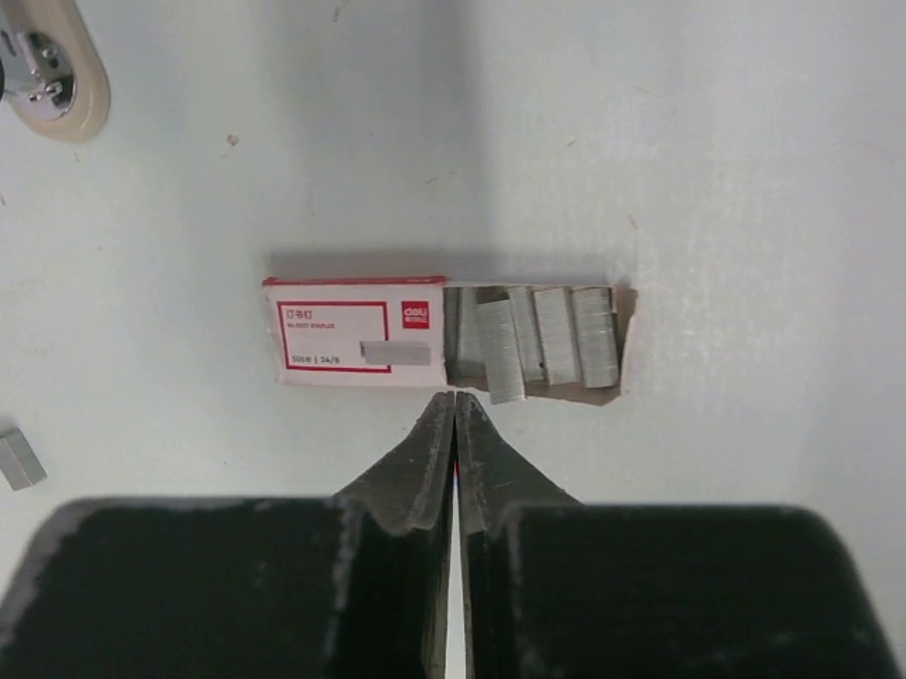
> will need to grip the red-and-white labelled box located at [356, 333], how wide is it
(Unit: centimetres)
3.8 centimetres.
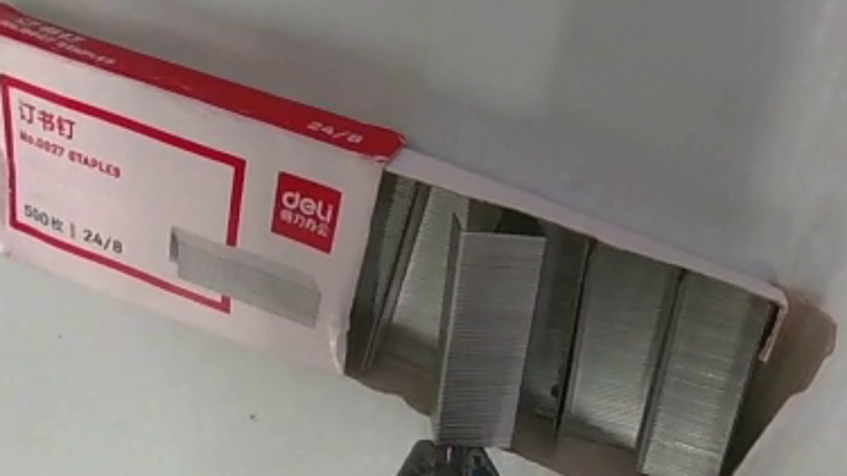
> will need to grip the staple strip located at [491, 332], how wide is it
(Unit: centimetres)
1.2 centimetres.
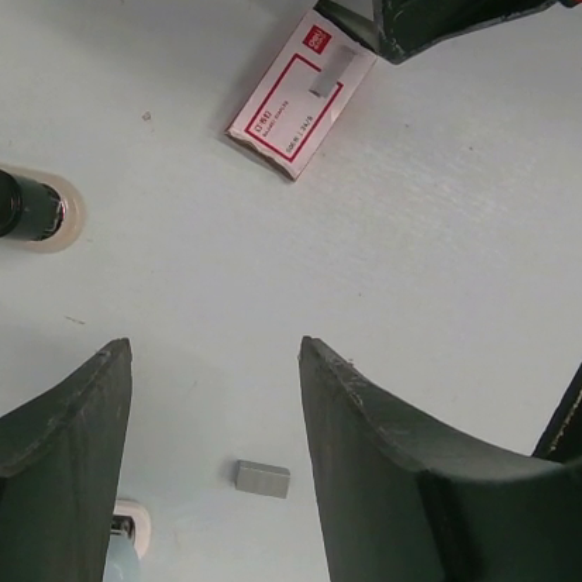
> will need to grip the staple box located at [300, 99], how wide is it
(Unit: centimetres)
3.8 centimetres.
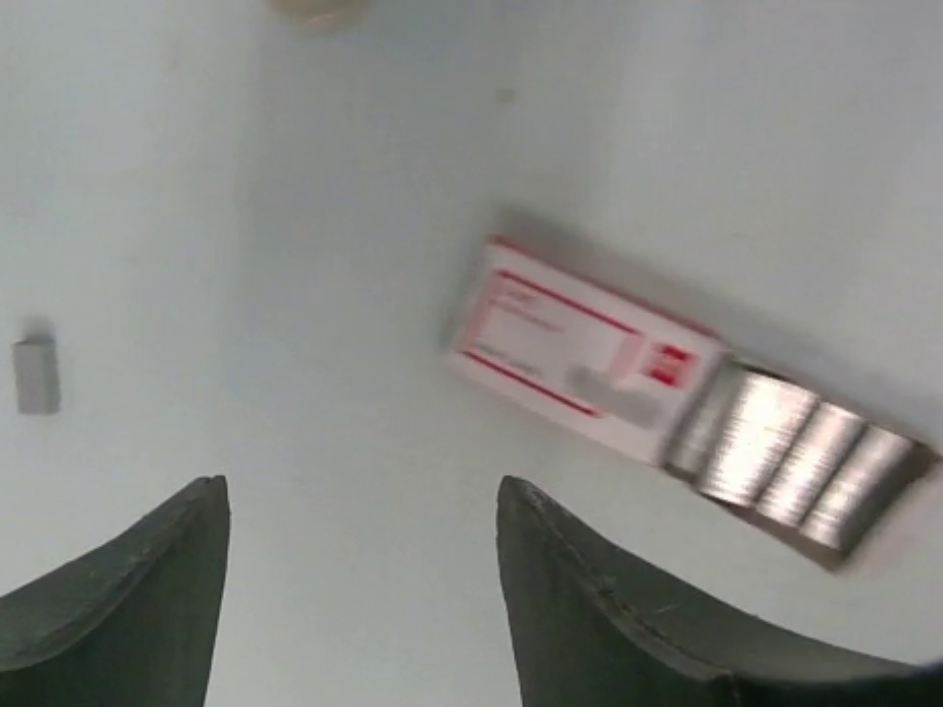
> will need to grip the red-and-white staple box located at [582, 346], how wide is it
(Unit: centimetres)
3.8 centimetres.
